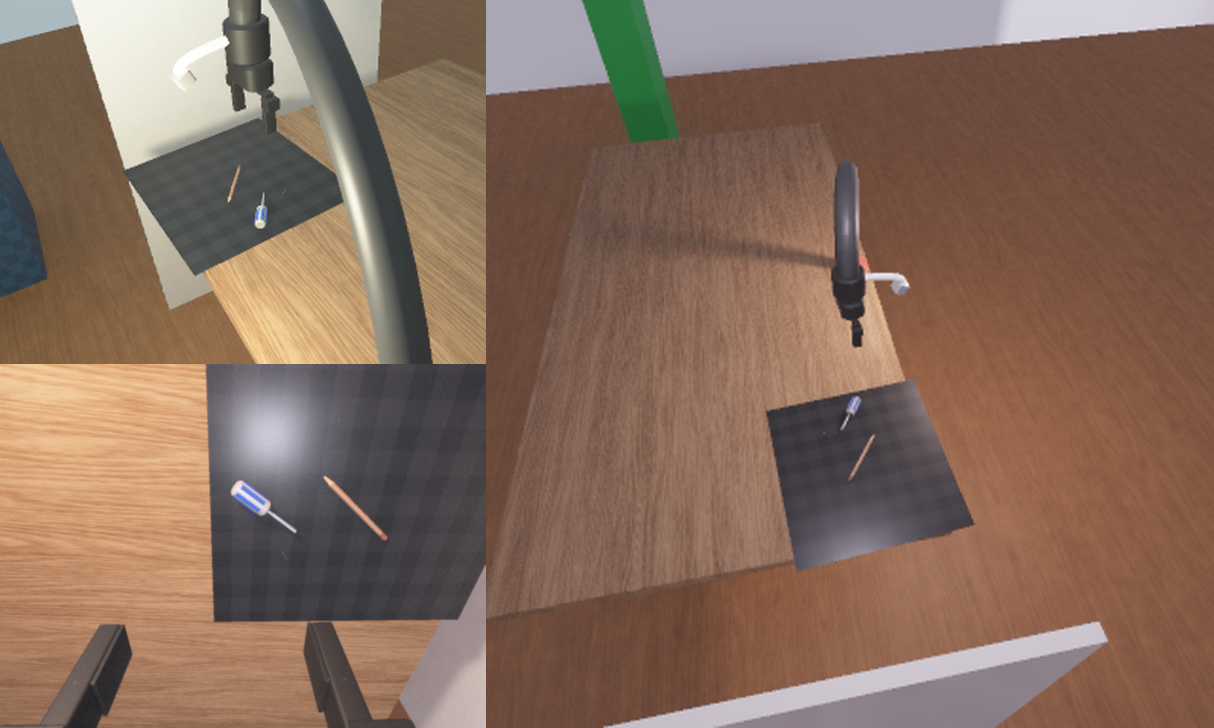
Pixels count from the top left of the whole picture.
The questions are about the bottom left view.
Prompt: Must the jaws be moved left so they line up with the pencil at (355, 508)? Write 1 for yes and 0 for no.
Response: 0

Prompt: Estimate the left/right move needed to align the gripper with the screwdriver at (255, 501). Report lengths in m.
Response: I'd say 0.03m to the right.

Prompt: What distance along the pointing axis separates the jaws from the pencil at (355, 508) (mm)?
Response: About 240mm along the axis.

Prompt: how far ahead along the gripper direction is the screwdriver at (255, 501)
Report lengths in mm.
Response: 222mm.

